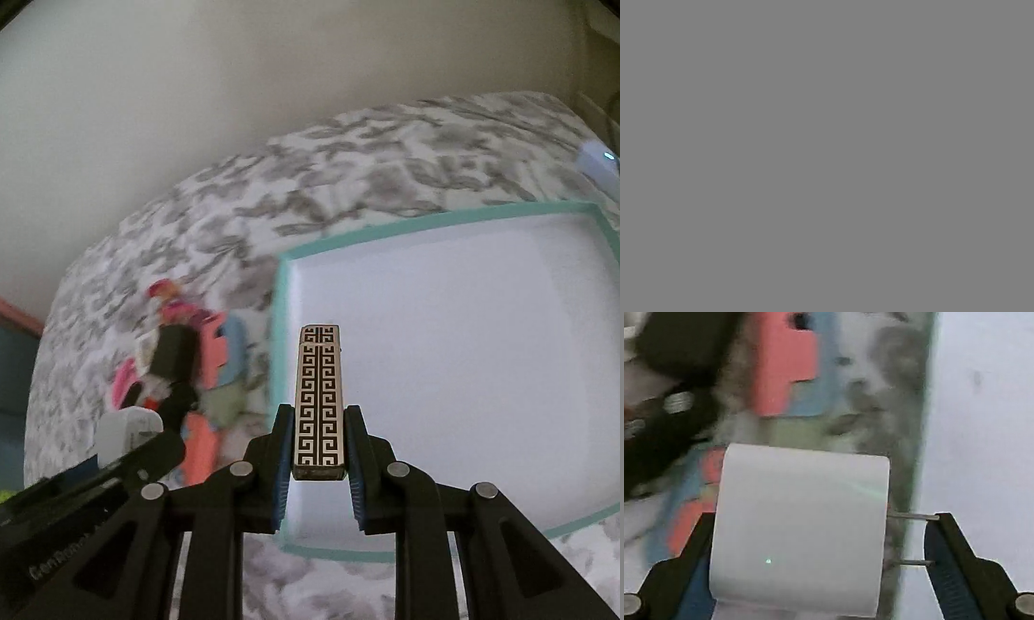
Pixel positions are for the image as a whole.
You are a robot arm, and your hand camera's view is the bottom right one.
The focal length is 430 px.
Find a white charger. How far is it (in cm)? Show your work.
Location: (801, 527)
Edge pixels: (714, 522), (885, 538)
Size in pixels = √((885 − 714)² + (538 − 522)²) = 172 px
True size ≈ 3.9 cm
Distance from the camera = focal length × true size / size in pixels = 430 × 3.9 / 172 = 9.8 cm
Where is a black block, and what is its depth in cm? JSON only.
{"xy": [689, 324], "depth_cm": 18.7}
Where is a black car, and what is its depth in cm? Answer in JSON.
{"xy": [658, 450], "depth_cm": 18.9}
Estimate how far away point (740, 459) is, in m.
0.10
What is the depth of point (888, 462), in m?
0.10
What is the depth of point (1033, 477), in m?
0.21
